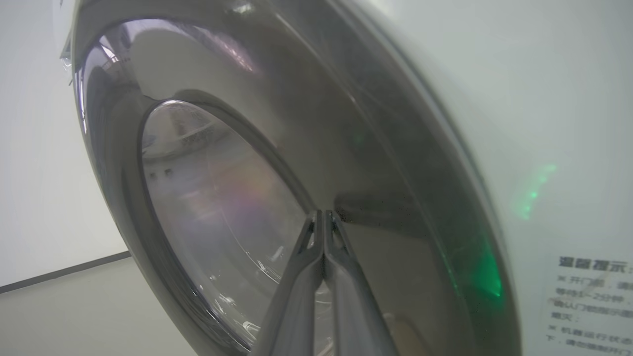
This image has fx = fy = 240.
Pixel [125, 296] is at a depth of 104.3 centimeters.
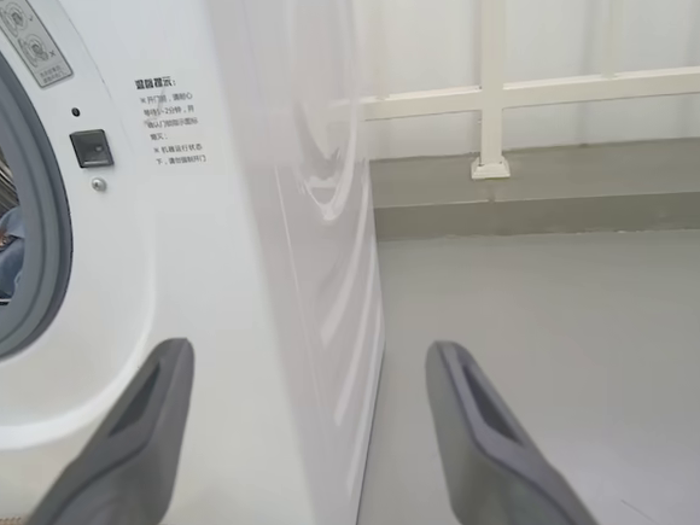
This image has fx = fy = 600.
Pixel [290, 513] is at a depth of 44.3 centimeters.
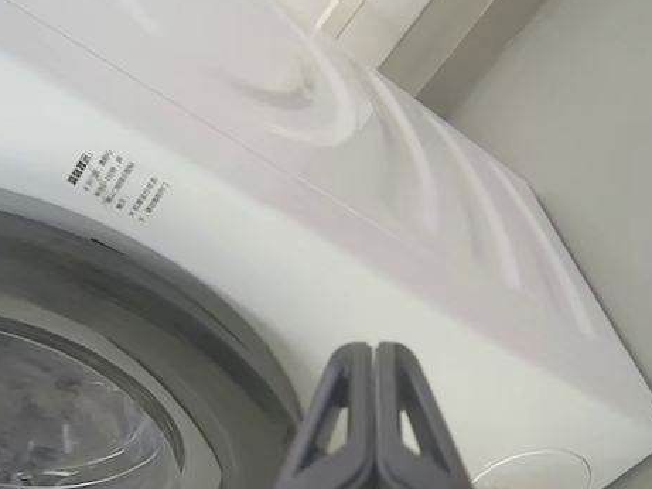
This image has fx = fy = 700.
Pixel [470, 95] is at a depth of 112.4 centimeters.
